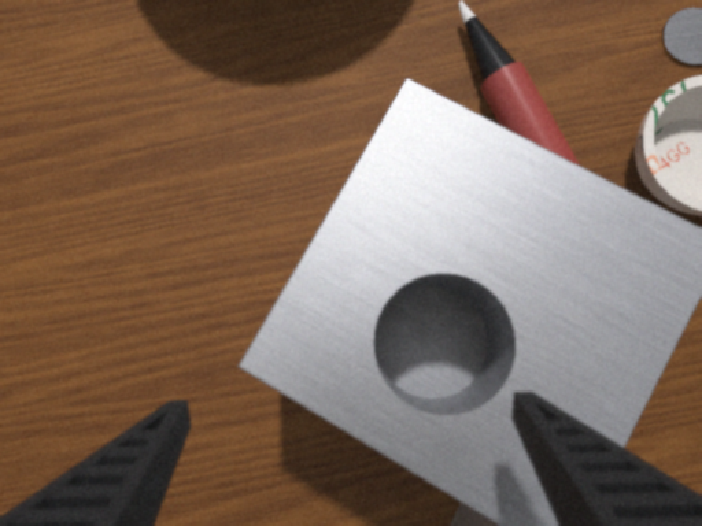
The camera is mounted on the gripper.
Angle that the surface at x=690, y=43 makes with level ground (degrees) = 0
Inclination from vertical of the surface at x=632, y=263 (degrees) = 90
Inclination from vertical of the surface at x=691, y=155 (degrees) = 90
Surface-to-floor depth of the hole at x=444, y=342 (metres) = 0.040
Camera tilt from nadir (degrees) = 8
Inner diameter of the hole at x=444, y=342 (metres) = 0.037
